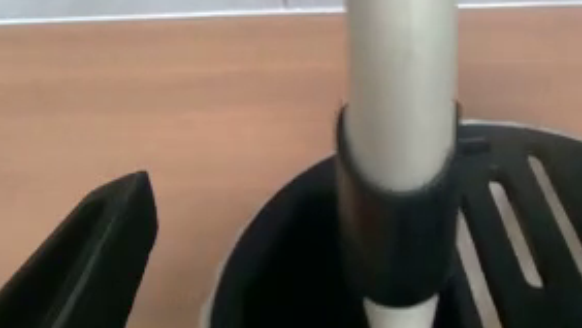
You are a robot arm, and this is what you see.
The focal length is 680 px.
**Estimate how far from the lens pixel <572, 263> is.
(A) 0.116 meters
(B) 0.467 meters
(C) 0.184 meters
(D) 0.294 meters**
(C) 0.184 meters

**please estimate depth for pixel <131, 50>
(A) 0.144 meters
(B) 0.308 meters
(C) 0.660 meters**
(C) 0.660 meters

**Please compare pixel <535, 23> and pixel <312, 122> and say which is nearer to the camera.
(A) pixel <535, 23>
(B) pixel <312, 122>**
(B) pixel <312, 122>

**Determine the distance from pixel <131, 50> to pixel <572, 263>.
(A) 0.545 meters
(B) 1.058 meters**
(A) 0.545 meters

